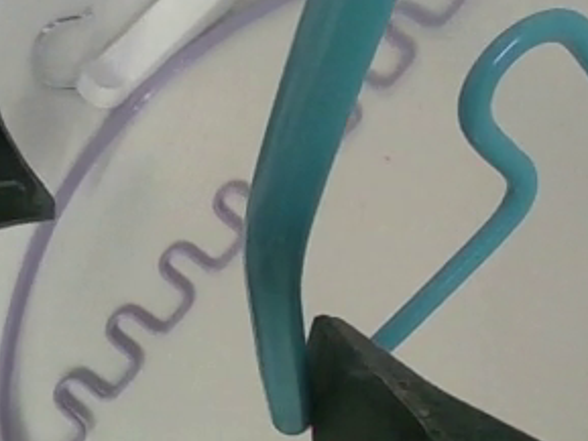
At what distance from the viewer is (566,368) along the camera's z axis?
18.10 inches

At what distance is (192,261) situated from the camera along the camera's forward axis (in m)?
0.503

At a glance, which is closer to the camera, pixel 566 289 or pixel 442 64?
pixel 566 289

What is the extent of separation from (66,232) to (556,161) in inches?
10.95

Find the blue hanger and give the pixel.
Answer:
(330, 49)

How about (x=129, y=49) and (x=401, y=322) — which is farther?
(x=129, y=49)

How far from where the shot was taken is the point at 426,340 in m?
0.473

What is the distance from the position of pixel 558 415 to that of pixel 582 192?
4.59 inches

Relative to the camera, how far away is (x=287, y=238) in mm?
122

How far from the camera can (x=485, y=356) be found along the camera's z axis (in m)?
0.467

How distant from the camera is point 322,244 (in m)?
0.497

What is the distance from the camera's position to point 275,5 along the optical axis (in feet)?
1.799

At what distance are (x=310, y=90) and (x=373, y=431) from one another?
0.142ft

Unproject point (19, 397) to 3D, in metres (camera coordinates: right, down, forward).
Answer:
(-0.160, 0.104, 0.493)

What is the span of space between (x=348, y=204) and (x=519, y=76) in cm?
11.7

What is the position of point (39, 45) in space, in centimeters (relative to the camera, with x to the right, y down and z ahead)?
(-16.9, -11.6, 56.5)

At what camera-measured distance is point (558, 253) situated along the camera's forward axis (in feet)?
1.569

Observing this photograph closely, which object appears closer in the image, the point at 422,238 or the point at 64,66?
the point at 422,238
